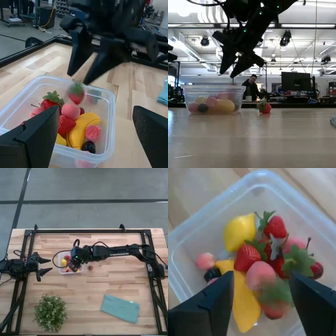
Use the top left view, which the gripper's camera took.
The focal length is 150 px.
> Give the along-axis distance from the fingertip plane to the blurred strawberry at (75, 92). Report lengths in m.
0.212 m.
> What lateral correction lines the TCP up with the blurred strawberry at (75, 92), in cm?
Left 2.7 cm.
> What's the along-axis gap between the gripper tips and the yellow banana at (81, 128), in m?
0.147 m.
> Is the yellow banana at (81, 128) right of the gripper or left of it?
Left.
